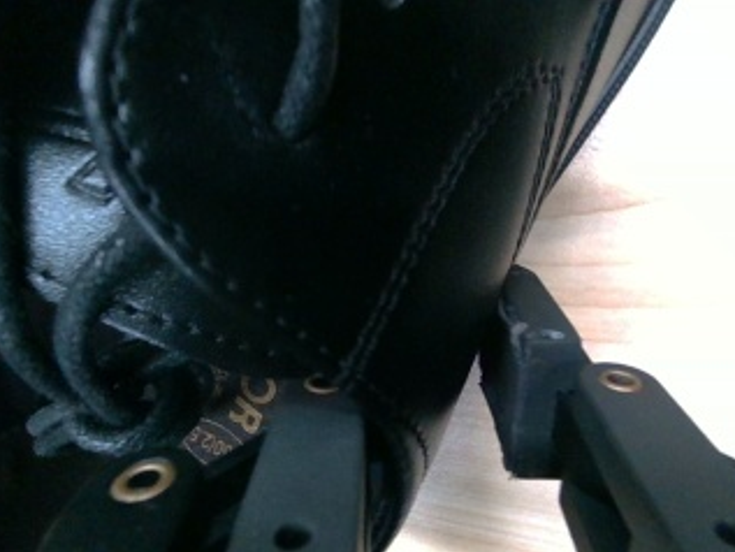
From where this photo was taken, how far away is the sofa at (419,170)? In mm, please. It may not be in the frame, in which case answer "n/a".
n/a
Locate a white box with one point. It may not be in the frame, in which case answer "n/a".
n/a
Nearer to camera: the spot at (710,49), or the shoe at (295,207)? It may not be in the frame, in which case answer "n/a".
shoe at (295,207)
